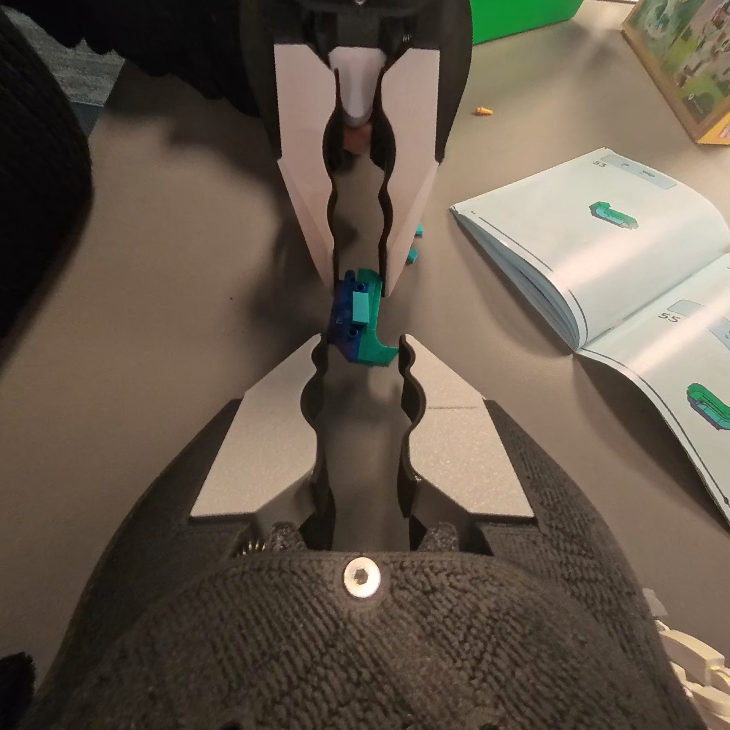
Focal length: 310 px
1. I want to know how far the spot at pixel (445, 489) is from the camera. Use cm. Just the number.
6.8
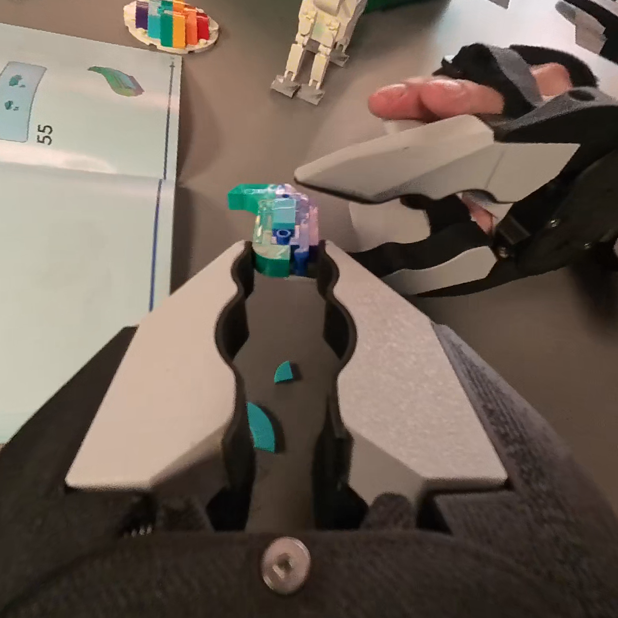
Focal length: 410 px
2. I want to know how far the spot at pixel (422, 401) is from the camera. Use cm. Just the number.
7.9
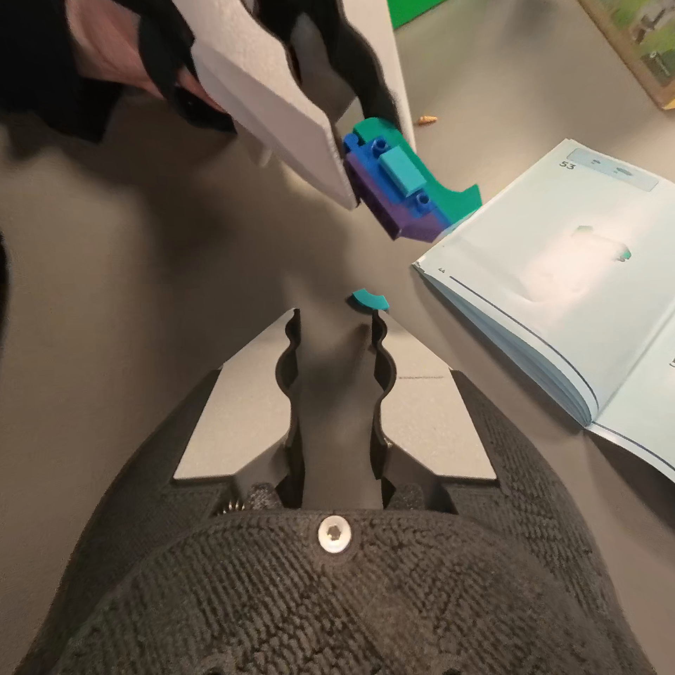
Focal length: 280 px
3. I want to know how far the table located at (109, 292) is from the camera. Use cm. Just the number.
15.2
